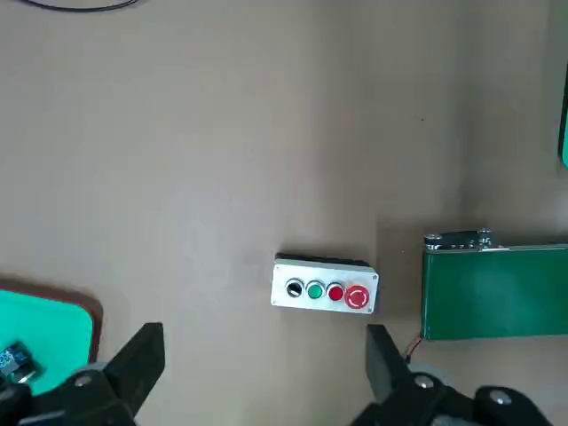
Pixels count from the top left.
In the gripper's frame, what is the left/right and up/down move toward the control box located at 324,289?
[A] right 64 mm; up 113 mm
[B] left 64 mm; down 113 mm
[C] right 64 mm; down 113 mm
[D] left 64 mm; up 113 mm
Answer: [C] right 64 mm; down 113 mm
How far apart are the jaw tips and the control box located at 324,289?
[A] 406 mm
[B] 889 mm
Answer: [A] 406 mm
